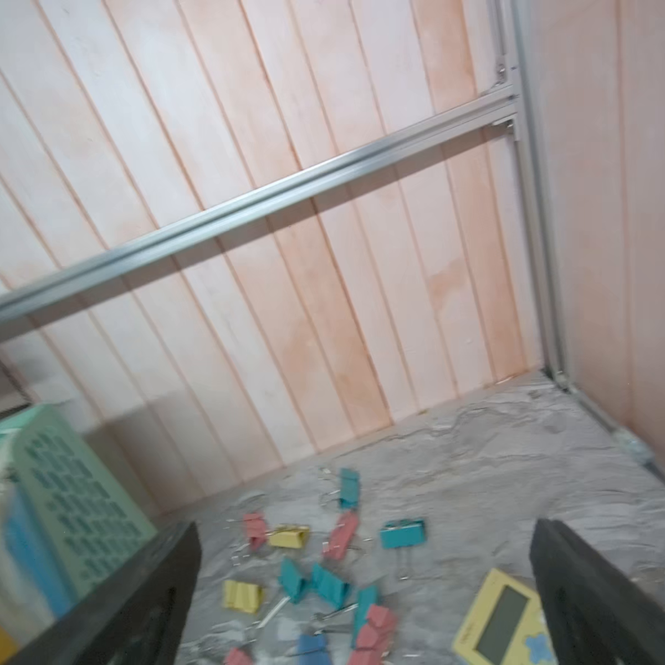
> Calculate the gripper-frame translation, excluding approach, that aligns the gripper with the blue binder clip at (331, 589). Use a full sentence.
The sideways and vertical offset from the gripper's axis to the blue binder clip at (331, 589) is 1.6 inches to the left and 13.0 inches down.
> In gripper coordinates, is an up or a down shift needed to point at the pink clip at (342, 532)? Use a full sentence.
In the gripper's own frame, the vertical direction toward the pink clip at (342, 532) is down.
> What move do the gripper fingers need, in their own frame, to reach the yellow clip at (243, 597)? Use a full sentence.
To land the fingertips on the yellow clip at (243, 597), translate the gripper 5.8 inches to the left, 14.4 inches down and 7.6 inches forward.
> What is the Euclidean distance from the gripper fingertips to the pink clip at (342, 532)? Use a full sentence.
The gap between the jaw tips and the pink clip at (342, 532) is about 16.0 inches.
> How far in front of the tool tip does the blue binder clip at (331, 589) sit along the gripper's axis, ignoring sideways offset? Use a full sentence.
The remaining forward travel before the fingers are even with the blue binder clip at (331, 589) is 7.1 inches.
